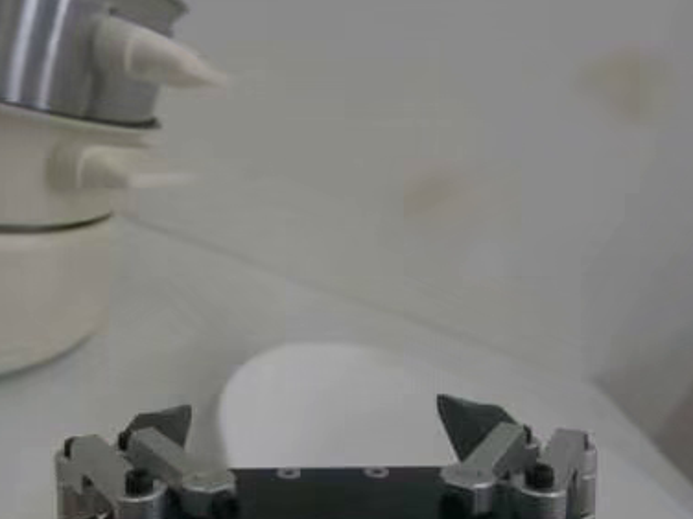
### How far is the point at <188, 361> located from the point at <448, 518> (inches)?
I'd say 11.9 in.

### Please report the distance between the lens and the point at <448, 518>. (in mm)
The point at <448, 518> sits about 146 mm away.

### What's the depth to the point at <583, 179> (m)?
Maybe 0.684 m.

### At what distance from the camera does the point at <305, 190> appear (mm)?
Close to 681 mm.

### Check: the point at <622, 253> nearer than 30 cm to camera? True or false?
false

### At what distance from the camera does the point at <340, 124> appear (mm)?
Its depth is about 668 mm.

